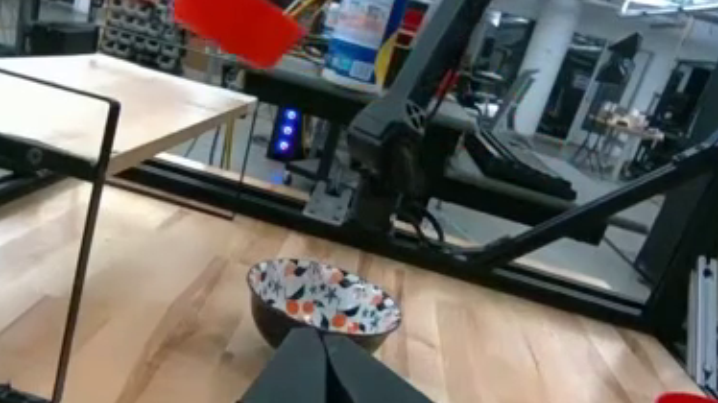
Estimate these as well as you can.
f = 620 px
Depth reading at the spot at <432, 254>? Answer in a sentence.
The camera sees the spot at <432, 254> at a depth of 1037 mm.

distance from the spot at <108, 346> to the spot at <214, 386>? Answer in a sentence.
The distance separating the spot at <108, 346> and the spot at <214, 386> is roughly 100 mm.

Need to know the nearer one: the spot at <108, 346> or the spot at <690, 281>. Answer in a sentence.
From the camera's viewpoint, the closer of the spot at <108, 346> and the spot at <690, 281> is the spot at <108, 346>.

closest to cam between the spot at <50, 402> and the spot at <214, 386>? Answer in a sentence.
Out of the spot at <50, 402> and the spot at <214, 386>, closest to the camera is the spot at <50, 402>.

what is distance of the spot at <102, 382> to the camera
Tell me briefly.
The spot at <102, 382> is at a depth of 461 mm.

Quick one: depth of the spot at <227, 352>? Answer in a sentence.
The spot at <227, 352> lies at roughly 568 mm from the camera.

